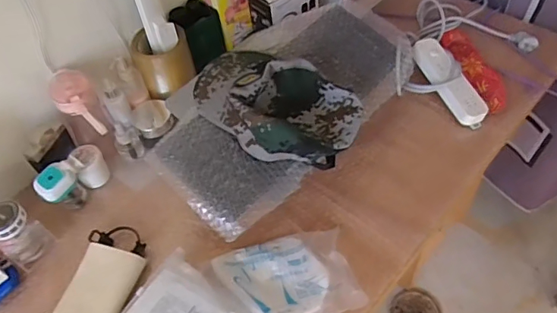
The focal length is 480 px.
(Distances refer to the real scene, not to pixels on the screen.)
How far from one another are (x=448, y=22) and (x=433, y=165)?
1.241 ft

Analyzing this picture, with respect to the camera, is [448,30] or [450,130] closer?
[450,130]

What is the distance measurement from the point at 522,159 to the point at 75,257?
120.3 centimetres

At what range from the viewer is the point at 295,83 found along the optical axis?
2.532 ft

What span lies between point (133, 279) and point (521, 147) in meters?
1.124

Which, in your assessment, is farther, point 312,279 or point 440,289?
point 440,289

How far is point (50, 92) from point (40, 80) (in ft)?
0.076

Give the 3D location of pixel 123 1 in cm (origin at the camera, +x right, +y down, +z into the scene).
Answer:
(-27.9, -27.9, 85.7)

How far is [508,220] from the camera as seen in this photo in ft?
4.966

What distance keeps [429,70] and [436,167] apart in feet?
0.649

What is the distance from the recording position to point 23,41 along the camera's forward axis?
29.48 inches

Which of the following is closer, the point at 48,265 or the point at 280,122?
the point at 280,122

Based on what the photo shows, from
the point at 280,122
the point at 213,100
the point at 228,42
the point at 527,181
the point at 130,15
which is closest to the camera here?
the point at 280,122

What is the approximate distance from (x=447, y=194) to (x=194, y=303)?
0.448 meters

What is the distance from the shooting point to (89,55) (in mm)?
807

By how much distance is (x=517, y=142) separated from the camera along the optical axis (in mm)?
1353

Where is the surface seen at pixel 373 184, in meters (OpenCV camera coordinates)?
(0.163, 0.049, 0.817)

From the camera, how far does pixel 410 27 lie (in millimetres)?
1041

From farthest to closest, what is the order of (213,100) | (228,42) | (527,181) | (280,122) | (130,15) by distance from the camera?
1. (527,181)
2. (228,42)
3. (130,15)
4. (213,100)
5. (280,122)

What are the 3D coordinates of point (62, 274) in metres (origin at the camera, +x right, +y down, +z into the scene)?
(-0.352, 0.193, 0.779)

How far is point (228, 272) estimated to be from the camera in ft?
2.331

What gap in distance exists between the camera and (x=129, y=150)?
884 mm

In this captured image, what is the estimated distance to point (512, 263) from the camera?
148.4 centimetres
